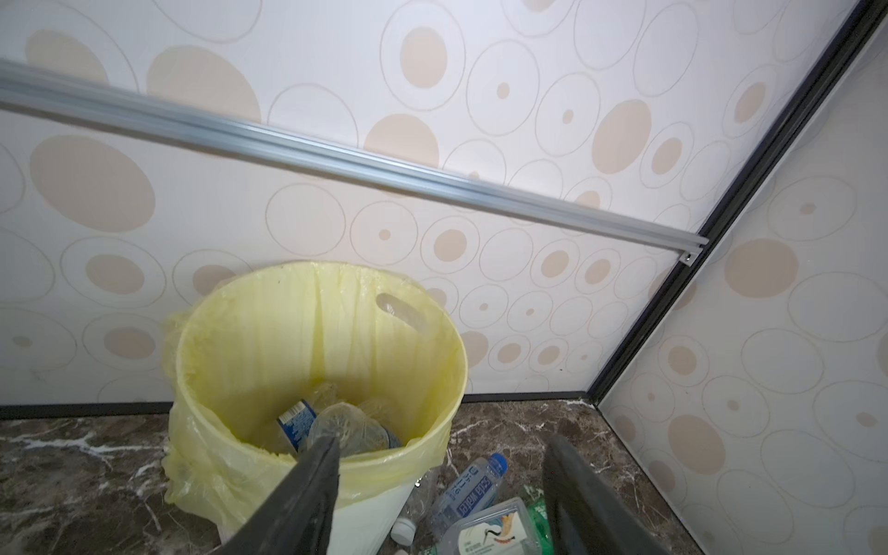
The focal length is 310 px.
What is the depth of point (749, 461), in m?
0.563
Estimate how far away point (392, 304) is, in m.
0.437
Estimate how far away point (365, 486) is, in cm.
22.0
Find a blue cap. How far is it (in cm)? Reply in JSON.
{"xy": [497, 463], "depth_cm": 52.8}
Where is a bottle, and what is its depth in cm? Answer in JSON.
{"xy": [470, 494], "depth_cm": 46.1}
